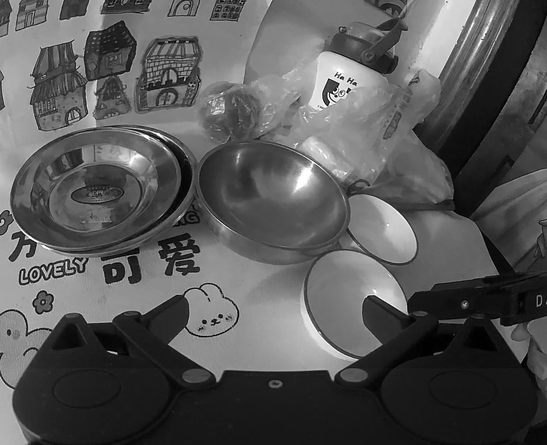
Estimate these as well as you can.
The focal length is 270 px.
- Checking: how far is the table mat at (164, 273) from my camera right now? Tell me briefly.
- Looks like 0.185 m.
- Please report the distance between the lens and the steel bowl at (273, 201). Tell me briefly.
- 0.216 m from the camera.
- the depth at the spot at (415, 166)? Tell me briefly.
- That's 0.301 m.
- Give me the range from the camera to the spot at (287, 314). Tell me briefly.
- Around 0.191 m.
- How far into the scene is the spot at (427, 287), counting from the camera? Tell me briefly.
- That's 0.250 m.
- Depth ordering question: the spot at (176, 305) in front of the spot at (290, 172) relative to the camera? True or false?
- true
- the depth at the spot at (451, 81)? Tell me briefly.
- Approximately 0.362 m.
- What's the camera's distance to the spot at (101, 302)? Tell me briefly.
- Depth: 0.152 m.
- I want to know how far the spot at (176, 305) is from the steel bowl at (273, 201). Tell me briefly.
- Roughly 0.125 m in a straight line.
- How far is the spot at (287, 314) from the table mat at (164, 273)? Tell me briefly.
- The distance is about 0.096 m.
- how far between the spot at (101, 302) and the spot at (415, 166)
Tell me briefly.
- Straight line: 0.357 m.
